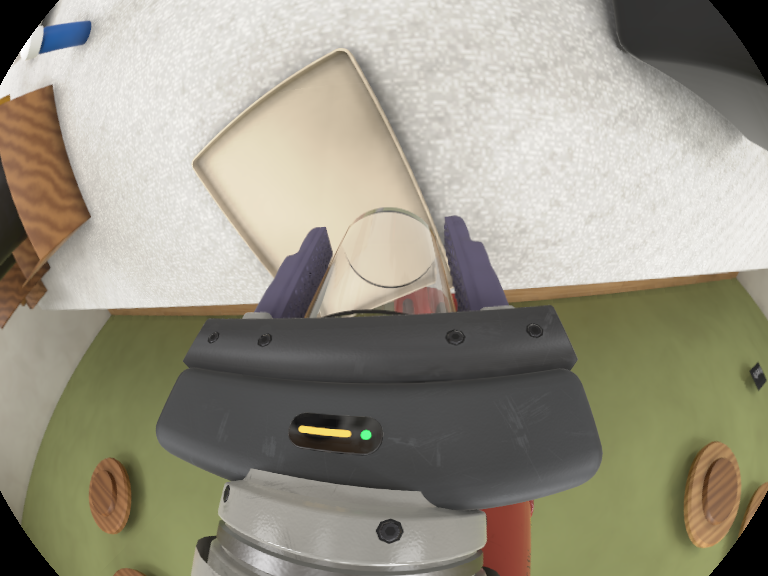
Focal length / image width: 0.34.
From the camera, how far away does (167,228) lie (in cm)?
30.6

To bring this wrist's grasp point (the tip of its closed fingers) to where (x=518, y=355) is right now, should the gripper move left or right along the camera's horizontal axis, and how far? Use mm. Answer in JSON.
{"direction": "right", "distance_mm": 30}

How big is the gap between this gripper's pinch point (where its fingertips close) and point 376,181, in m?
0.136

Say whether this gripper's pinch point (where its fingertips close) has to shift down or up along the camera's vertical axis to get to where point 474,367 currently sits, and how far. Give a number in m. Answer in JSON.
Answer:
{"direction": "down", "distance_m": 0.048}

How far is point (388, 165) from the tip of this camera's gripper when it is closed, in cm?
13.5

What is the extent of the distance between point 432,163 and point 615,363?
4.740 feet

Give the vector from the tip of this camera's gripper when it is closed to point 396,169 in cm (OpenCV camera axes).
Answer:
(1.2, -9.1, 9.9)

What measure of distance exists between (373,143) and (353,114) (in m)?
0.036

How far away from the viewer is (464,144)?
0.229 m

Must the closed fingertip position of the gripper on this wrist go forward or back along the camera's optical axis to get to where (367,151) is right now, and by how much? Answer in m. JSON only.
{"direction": "forward", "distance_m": 0.088}

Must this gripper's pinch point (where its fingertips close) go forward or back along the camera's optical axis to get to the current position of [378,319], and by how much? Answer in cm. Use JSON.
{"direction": "back", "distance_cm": 8.2}

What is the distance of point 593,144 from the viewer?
0.200m

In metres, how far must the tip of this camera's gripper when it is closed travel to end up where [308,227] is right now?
0.179

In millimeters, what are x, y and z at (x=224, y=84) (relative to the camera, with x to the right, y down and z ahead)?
(-173, -221, 185)

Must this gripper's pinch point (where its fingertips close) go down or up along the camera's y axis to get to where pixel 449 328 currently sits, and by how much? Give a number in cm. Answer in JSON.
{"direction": "down", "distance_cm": 4.0}

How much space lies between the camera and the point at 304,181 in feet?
0.855

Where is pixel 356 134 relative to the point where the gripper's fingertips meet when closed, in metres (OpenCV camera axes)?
(-0.028, -0.120, 0.077)

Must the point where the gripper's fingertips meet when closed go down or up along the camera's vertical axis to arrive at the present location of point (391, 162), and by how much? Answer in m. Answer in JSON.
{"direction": "up", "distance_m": 0.096}

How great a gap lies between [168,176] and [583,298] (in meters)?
1.902

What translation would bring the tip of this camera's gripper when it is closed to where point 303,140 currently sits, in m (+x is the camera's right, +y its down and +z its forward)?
(-0.084, -0.121, 0.081)
